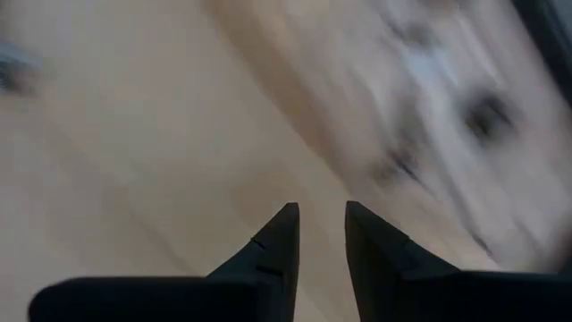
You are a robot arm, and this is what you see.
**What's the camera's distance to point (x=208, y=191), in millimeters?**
About 190mm

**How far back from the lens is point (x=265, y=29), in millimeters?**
About 208mm

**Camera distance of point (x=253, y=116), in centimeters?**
About 20.2cm

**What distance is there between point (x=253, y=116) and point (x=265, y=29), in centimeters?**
About 6.5cm

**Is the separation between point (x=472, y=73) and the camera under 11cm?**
No

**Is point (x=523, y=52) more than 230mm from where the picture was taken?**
Yes

